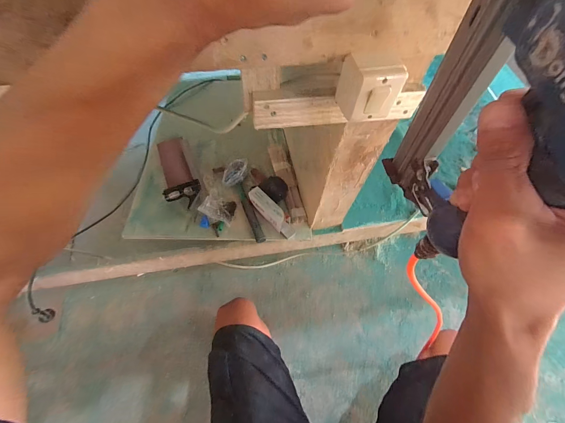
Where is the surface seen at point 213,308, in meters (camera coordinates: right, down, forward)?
(-0.206, 0.290, 0.813)

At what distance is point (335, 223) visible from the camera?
72.5 centimetres

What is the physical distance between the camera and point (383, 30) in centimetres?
26.8

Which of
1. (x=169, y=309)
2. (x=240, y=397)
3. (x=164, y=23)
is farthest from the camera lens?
(x=169, y=309)

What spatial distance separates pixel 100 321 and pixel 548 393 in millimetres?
1269

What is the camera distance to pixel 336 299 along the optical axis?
842mm

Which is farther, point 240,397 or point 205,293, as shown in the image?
point 205,293

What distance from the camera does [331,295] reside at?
2.777ft

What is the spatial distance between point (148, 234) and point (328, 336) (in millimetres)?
586

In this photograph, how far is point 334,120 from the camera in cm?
36.2

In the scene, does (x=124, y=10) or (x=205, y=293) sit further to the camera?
(x=205, y=293)

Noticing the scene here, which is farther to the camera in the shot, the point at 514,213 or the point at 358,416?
the point at 358,416

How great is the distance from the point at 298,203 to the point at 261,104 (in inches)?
17.59

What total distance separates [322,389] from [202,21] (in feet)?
2.784

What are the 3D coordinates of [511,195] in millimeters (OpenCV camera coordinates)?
(116, -8, 138)

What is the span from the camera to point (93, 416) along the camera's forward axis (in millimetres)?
692

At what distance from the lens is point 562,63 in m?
0.106

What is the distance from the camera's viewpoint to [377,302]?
2.748 ft

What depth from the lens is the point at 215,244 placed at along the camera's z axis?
71.5cm

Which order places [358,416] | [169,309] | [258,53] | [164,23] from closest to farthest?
[164,23] → [258,53] → [358,416] → [169,309]

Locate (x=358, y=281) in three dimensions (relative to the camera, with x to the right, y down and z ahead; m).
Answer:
(0.243, 0.222, 0.869)

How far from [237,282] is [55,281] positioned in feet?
1.478

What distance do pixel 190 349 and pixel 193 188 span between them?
0.454 m
